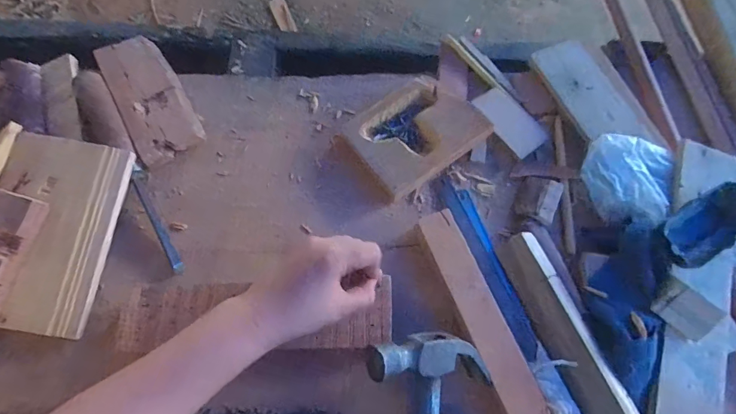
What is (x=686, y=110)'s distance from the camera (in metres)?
0.55

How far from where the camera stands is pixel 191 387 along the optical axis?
1.018 feet

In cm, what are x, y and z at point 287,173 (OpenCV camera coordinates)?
(-9.2, -3.9, 48.6)

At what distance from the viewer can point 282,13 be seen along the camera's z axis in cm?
146.3

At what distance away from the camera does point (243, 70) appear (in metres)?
0.55

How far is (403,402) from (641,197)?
0.32 meters

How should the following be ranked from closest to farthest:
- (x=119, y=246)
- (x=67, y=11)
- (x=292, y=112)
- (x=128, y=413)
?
(x=128, y=413), (x=119, y=246), (x=292, y=112), (x=67, y=11)

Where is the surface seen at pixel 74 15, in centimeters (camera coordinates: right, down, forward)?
(-98.1, -63.9, 142.1)

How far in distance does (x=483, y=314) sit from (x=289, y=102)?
1.078 ft

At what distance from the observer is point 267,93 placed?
1.714ft

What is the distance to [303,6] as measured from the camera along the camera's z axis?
1496 millimetres

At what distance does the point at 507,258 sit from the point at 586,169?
0.14m

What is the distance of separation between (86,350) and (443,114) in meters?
0.44

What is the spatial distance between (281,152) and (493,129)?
0.818ft

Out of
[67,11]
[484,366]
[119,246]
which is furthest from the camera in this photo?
[67,11]

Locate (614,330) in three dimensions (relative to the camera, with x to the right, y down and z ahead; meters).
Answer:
(0.233, 0.117, 0.402)

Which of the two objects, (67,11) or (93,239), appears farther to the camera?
(67,11)

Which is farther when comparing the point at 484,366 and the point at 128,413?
the point at 484,366

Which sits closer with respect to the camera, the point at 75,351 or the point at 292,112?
the point at 75,351

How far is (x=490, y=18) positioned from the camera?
1.53 metres

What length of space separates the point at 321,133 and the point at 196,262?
199mm

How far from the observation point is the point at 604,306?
0.41 metres

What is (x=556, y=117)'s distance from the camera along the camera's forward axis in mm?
518
